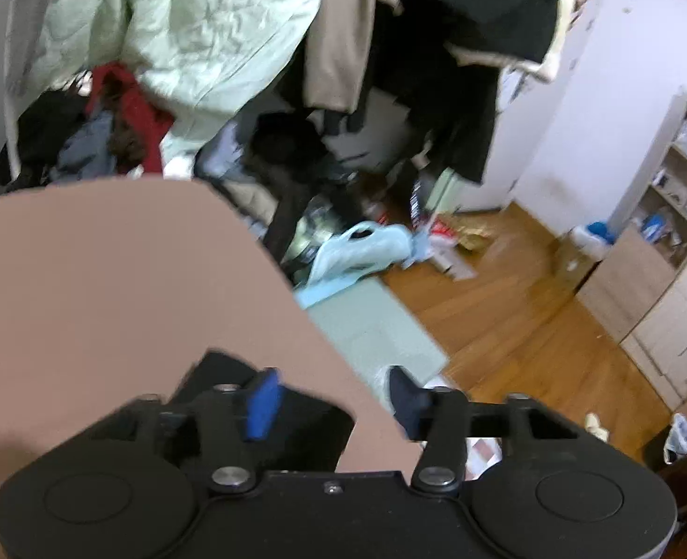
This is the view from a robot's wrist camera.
Comparing the spot at (x=579, y=119) and the spot at (x=201, y=417), the more distant object is the spot at (x=579, y=119).
The distance from the camera to the spot at (x=53, y=405) is 5 inches.
Straight-line distance, the spot at (x=201, y=417) to the spot at (x=534, y=249): 115 inches.
Looking at the spot at (x=534, y=249) and the spot at (x=151, y=419), the one further back is the spot at (x=534, y=249).
